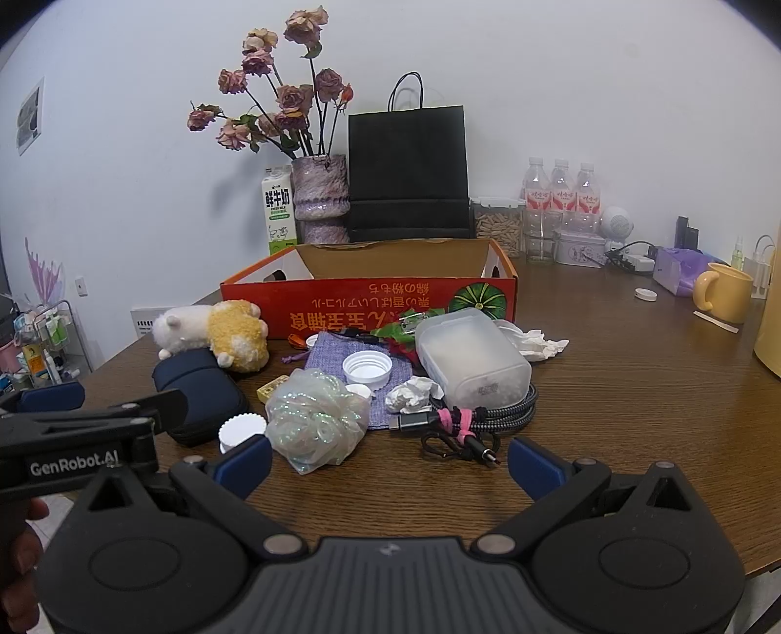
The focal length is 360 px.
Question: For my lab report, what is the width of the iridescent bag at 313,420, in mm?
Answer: 61 mm.

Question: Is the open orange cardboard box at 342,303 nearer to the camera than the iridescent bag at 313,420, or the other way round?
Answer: The iridescent bag.

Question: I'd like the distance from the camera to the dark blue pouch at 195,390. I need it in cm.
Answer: 26.5 cm.

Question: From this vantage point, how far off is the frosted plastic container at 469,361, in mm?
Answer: 254 mm.

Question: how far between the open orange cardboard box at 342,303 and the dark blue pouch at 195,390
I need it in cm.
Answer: 17.4 cm.

